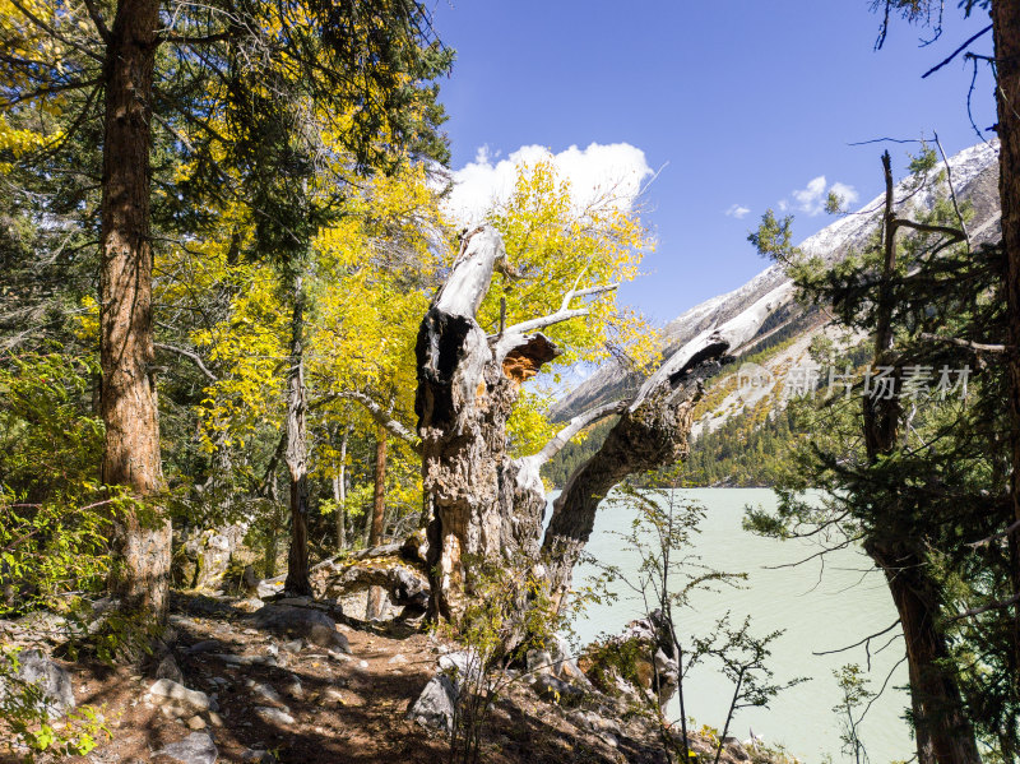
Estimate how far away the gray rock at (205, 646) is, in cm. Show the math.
Opposite edges: (185, 649), (221, 645)
Actual span ≈ 28.5 cm
Span in the image = √((221 − 185)² + (649 − 645)²) = 36 px
Focal length ≈ 530 px
Distance from the camera = focal length × actual span ÷ span in the image = 530 × 28.5 ÷ 36 = 419.6 cm
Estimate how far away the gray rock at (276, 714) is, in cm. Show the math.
Opposite edges: (255, 712), (294, 719)
Actual span ≈ 25.0 cm
Span in the image = √((294 − 255)² + (719 − 712)²) = 40 px
Distance from the camera = focal length × actual span ÷ span in the image = 530 × 25.0 ÷ 40 = 331.2 cm
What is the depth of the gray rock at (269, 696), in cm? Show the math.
Opposite edges: (249, 684), (289, 711)
Actual span ≈ 32.5 cm
Span in the image = √((289 − 249)² + (711 − 684)²) = 48 px
Distance from the camera = focal length × actual span ÷ span in the image = 530 × 32.5 ÷ 48 = 358.9 cm
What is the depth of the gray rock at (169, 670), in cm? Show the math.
Opposite edges: (169, 653), (169, 679)
Actual span ≈ 16.2 cm
Span in the image = 679 − 653 = 26 px
Distance from the camera = focal length × actual span ÷ span in the image = 530 × 16.2 ÷ 26 = 330.2 cm
